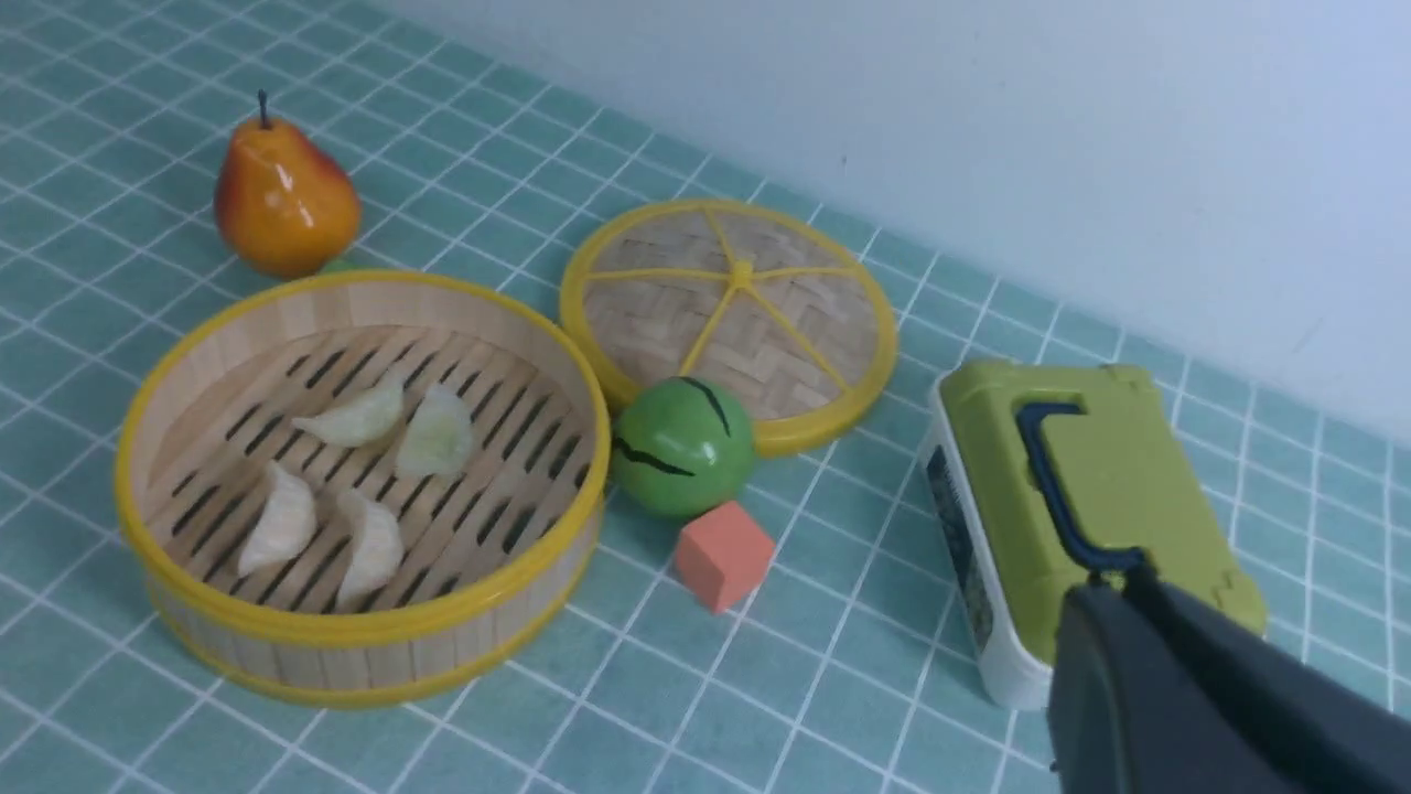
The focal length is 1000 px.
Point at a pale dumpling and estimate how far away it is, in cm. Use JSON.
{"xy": [379, 549], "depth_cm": 45.8}
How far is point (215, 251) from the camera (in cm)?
61.2
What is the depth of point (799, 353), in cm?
59.0
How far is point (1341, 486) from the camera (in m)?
0.653
